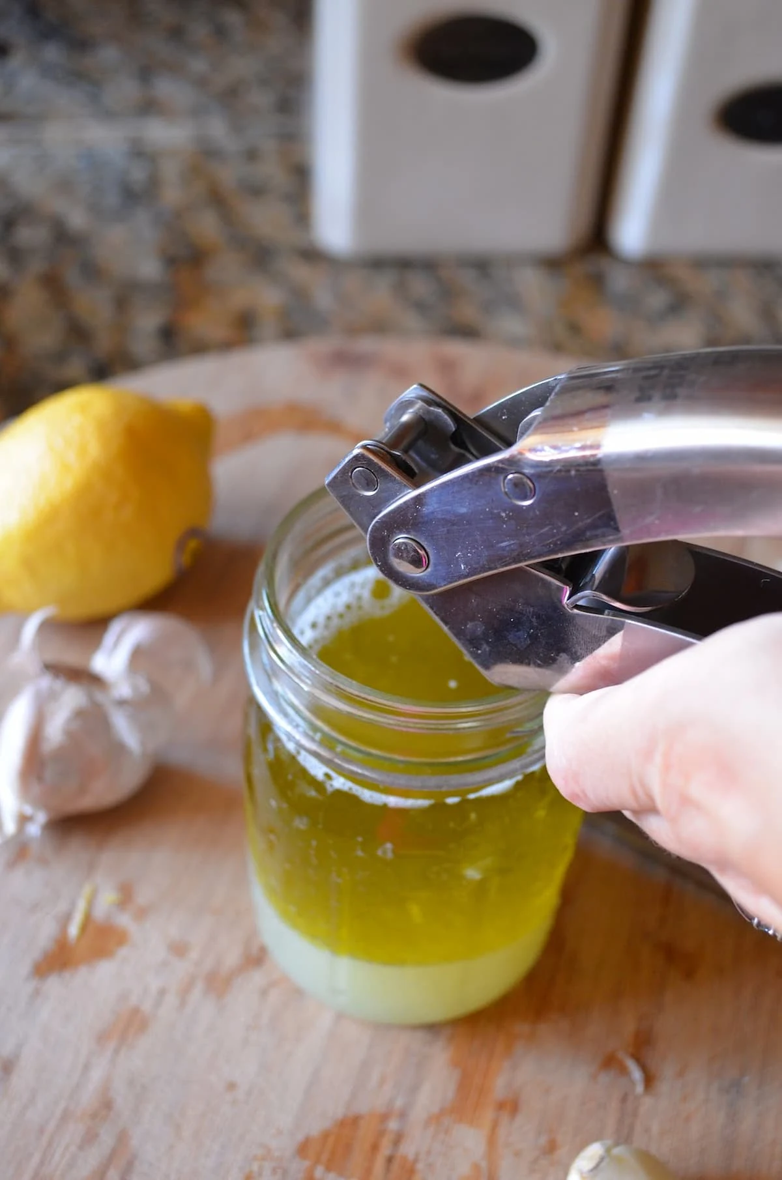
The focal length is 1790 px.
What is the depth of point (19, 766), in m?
0.439
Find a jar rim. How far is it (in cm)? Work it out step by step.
Location: (355, 686)
Opposite edges: (263, 561), (521, 721)
Apparent span = sqrt((521 - 263)^2 + (721 - 561)^2) = 304 px
True span: about 6.5 cm
Depth = focal length * true span / apparent span = 1790 * 6.5 / 304 = 38.3 cm
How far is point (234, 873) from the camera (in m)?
0.454
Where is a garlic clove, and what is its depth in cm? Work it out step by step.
Location: (156, 654)
Opposite edges: (103, 636), (212, 672)
Apparent span = sqrt((212 - 103)^2 + (672 - 636)^2) = 115 px
True span: about 3.2 cm
Depth = focal length * true span / apparent span = 1790 * 3.2 / 115 = 49.8 cm
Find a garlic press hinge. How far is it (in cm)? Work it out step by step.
Location: (408, 453)
Opposite edges: (335, 498), (467, 416)
Apparent span = sqrt((467 - 335)^2 + (498 - 416)^2) = 155 px
True span: about 3.2 cm
Depth = focal length * true span / apparent span = 1790 * 3.2 / 155 = 37.0 cm
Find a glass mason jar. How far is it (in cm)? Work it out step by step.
Location: (391, 813)
Opposite edges: (277, 530), (466, 1011)
Apparent span = sqrt((466 - 277)^2 + (1011 - 530)^2) = 517 px
True span: about 11.8 cm
Depth = focal length * true span / apparent span = 1790 * 11.8 / 517 = 40.9 cm
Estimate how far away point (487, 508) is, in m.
0.340
